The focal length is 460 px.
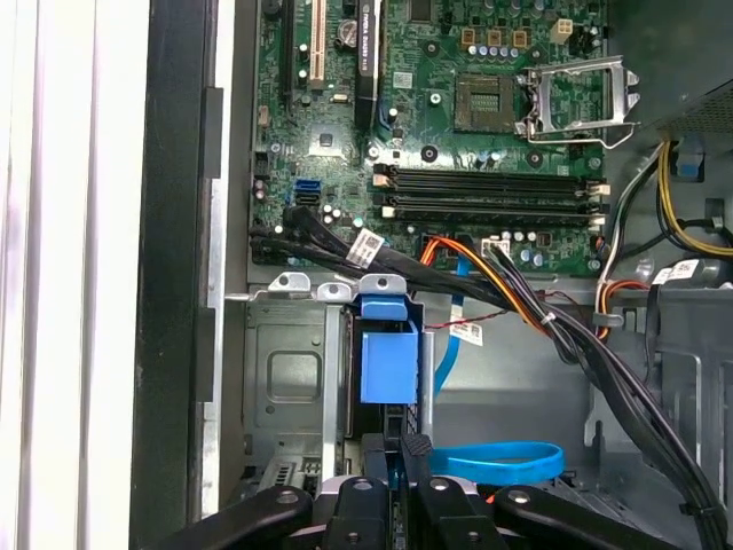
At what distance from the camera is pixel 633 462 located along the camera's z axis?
0.926 feet

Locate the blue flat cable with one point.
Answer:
(504, 462)

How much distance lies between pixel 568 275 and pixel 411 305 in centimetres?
19.9

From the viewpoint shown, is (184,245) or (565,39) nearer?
(184,245)

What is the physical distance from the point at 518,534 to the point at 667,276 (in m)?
0.21

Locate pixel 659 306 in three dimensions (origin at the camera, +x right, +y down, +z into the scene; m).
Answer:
(0.170, 0.015, 0.259)

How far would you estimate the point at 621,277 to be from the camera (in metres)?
0.33

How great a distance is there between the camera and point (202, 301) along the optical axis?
0.502 feet

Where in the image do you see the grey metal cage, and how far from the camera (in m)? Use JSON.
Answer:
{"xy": [292, 378], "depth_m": 0.319}

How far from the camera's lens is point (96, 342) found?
317 mm

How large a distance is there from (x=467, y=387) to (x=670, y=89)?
0.23m

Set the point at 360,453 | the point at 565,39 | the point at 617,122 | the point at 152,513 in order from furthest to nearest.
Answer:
the point at 565,39, the point at 617,122, the point at 360,453, the point at 152,513

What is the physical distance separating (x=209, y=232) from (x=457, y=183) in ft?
0.64

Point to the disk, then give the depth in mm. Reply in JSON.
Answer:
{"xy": [387, 367], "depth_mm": 167}

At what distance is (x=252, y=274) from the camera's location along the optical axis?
0.31 metres

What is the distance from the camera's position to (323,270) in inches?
12.25

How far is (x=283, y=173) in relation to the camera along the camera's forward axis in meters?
0.31

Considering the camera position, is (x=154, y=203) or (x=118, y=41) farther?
(x=118, y=41)

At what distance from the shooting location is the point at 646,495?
27.1 cm

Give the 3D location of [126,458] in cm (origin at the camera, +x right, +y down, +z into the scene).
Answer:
(-16.7, 12.6, 31.6)
